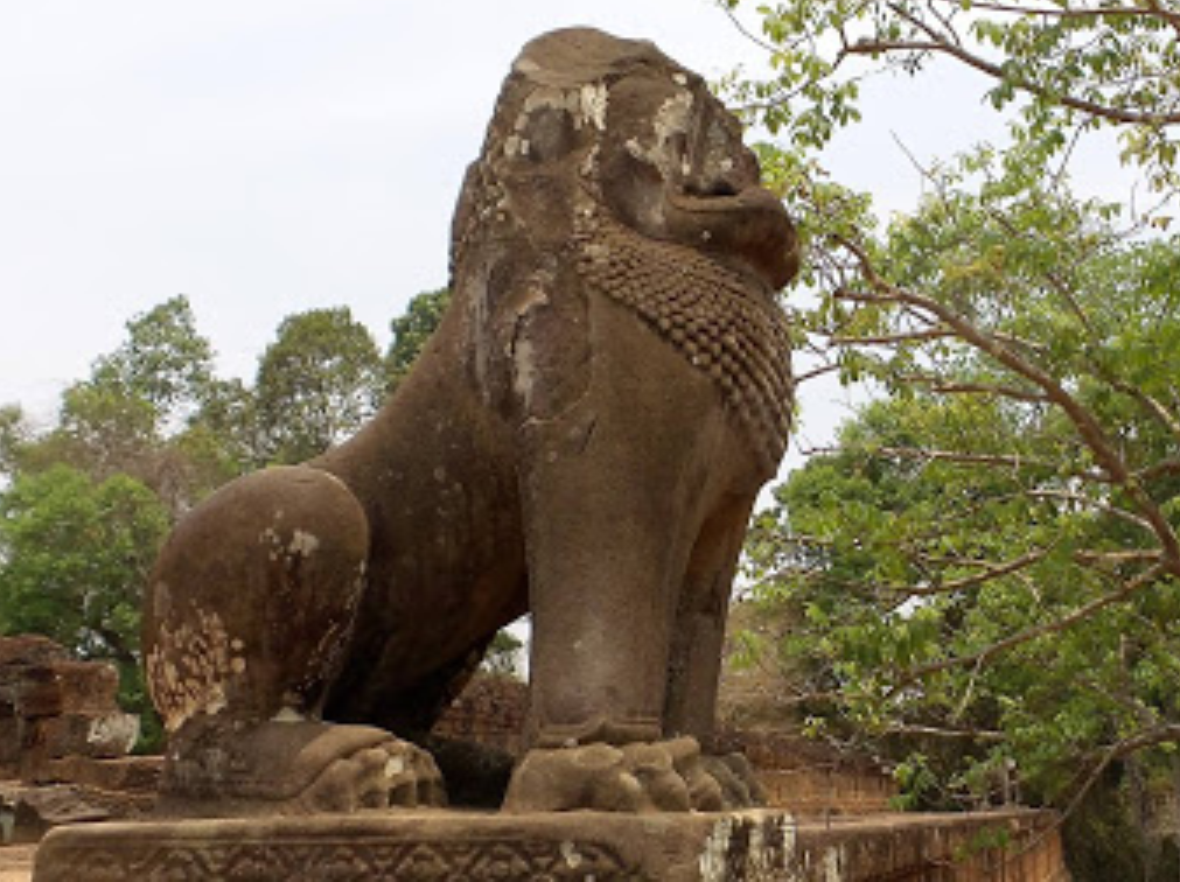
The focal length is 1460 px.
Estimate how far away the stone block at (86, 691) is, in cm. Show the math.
Endpoints: (55, 682), (119, 682)
Real size ≈ 35.0 cm
Size in pixels = 119 - 55 = 64 px
Distance from the camera = focal length × real size / size in pixels = 1460 × 35.0 / 64 = 798.4 cm
